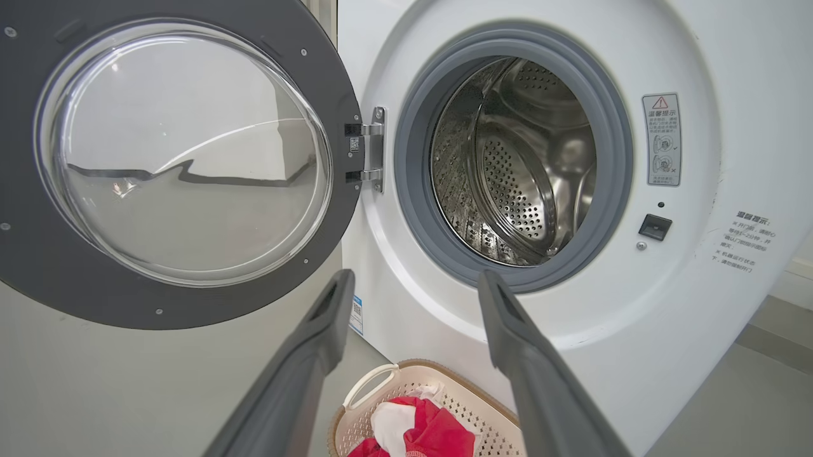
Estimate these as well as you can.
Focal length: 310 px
The grey warning sticker @ (662, 112) — how long is it?
Answer:
8.3cm
Estimate the distance between the camera and the white washing machine @ (554, 143).
Answer:
66.7cm
Find the depth of the grey warning sticker @ (662, 112).
Answer:
27.0cm
